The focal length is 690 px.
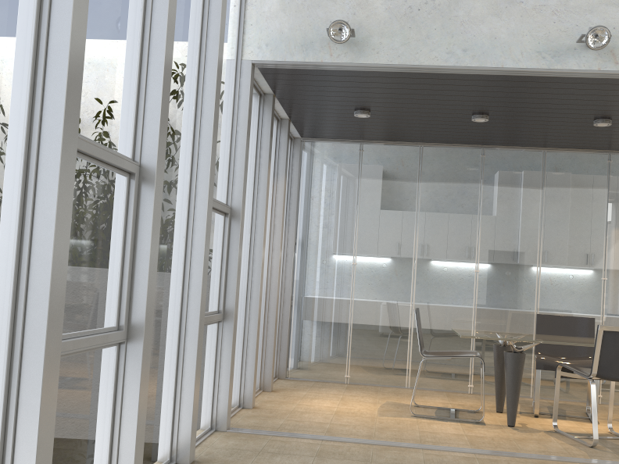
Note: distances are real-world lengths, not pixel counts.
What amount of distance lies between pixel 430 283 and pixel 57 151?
5.73 metres

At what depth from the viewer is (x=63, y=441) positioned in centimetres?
269

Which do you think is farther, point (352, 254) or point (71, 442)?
point (352, 254)

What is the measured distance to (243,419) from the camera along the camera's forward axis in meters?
5.41

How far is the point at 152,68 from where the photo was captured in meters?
3.27

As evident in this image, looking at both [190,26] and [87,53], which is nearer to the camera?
[87,53]

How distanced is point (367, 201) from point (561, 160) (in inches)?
84.3

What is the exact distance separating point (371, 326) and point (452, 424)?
6.70 feet

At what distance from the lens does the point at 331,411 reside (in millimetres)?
5947

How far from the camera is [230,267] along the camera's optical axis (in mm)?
5016

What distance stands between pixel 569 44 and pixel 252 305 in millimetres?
3185

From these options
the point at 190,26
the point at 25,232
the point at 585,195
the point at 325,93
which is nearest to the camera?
the point at 25,232

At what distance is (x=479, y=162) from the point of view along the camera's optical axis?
7.56 metres

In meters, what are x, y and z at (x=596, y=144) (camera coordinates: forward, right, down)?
(7.14, 2.97, -0.90)

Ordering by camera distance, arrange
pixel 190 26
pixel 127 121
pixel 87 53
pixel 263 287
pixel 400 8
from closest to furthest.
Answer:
pixel 87 53 → pixel 127 121 → pixel 190 26 → pixel 400 8 → pixel 263 287

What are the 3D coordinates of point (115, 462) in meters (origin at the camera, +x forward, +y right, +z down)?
(3.14, -0.88, 1.05)

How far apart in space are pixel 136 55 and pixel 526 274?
17.8 ft

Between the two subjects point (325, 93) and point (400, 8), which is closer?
point (400, 8)

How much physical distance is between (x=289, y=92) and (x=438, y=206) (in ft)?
8.20

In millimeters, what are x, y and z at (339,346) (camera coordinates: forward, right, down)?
(7596, 331, 1260)

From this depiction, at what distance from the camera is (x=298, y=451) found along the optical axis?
4483mm

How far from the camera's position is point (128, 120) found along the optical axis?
3168 mm

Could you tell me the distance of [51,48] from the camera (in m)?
2.35
